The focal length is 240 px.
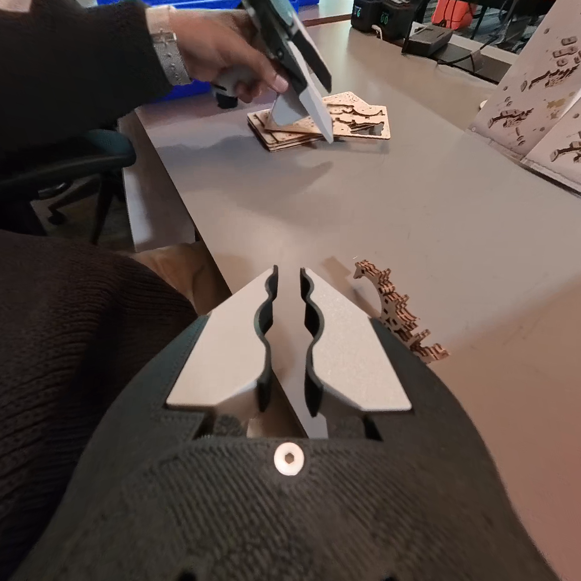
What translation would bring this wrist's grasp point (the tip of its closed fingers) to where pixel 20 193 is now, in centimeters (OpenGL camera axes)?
(-29.2, 9.0, -11.1)

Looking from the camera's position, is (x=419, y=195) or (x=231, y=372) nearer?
(x=231, y=372)

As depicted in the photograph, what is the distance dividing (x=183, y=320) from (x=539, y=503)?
276 millimetres

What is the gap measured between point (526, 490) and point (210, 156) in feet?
1.361

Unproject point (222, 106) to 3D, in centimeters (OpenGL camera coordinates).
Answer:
(-8.8, 23.9, -31.7)

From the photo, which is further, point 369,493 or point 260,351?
point 260,351

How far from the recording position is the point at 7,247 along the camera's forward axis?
17.5cm

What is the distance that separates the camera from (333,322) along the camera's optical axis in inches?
3.61

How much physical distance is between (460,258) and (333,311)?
0.196 m

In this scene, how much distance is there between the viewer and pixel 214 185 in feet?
0.935

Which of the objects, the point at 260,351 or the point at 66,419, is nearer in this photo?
the point at 260,351

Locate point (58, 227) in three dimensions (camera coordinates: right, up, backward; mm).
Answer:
(-1183, 324, -1244)

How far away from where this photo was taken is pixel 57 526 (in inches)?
1.74

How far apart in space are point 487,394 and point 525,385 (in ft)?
0.095

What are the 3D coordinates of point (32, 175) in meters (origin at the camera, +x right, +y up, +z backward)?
(-0.271, 0.120, -0.255)

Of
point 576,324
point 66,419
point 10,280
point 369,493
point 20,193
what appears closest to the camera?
point 369,493

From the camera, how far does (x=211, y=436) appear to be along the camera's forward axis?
0.061 meters

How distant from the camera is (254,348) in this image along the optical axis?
0.080 metres

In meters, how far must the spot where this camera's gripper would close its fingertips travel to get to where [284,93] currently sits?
0.238

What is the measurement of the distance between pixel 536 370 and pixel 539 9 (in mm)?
2011

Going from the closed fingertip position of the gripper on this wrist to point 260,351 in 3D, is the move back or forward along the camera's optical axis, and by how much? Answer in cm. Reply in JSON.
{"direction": "back", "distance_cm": 7.3}

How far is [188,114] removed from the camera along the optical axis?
378 millimetres

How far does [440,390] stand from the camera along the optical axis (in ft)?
0.222

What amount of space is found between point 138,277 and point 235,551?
0.756 feet

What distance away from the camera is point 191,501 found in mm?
44

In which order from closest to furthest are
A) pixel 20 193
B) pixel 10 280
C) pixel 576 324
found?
pixel 10 280, pixel 576 324, pixel 20 193

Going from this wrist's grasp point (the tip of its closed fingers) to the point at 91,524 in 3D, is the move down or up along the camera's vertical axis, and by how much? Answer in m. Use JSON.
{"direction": "down", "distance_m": 0.054}
